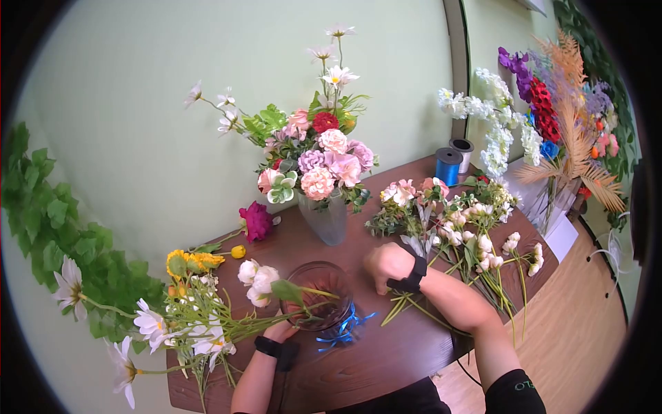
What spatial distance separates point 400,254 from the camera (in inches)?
12.83

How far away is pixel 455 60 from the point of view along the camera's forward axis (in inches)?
18.33

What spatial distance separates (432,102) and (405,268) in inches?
23.44

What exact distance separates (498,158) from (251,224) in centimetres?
79.3

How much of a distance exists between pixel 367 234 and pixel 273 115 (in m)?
0.368

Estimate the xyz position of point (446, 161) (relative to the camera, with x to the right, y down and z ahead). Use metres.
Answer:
(0.347, -0.139, 0.517)

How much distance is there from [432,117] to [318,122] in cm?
53.2

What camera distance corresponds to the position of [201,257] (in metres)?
0.568

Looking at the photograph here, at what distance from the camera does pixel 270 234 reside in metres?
0.641

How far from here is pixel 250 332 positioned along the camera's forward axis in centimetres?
17.6

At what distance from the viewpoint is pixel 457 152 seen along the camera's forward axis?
21.09 inches

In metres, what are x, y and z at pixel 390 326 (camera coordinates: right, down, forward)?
(0.136, 0.237, 0.372)

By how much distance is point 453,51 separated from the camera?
0.449 metres

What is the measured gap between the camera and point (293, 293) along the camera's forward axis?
0.222 metres

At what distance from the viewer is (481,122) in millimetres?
602

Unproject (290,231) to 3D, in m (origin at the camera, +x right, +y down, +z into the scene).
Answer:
(-0.102, 0.064, 0.638)
